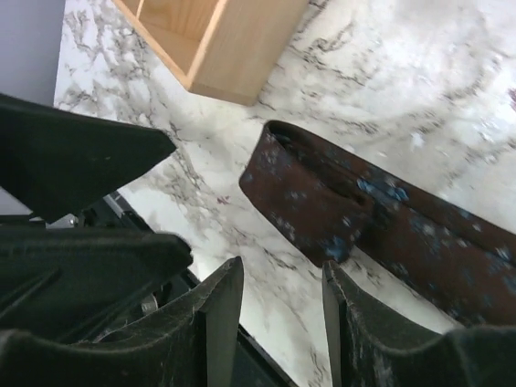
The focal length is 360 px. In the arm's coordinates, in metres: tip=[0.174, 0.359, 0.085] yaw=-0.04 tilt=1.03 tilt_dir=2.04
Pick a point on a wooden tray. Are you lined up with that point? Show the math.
Wooden tray: pixel (222, 46)
Spot straight below the gripper: (358, 253)
Gap right in the picture ≈ -0.060 m
Gap up in the picture ≈ 0.118 m
Picture right, in the arm's axes = (cos(yaw), sin(yaw)) = (cos(-0.04), sin(-0.04)) = (0.999, -0.040)
Picture up, in the arm's axes = (-sin(yaw), cos(yaw)) = (0.040, 0.999)
Move = gap right × picture right + gap up × picture up = -0.060 × (0.999, -0.040) + 0.118 × (0.040, 0.999) = (-0.055, 0.120) m
Goal = tip + move = (0.174, 0.359) + (-0.055, 0.120) = (0.119, 0.479) m
Distance to move = √((-0.055)² + 0.120²) = 0.132 m
Lined up (within 0.02 m)? 0.132 ≥ 0.02, so no
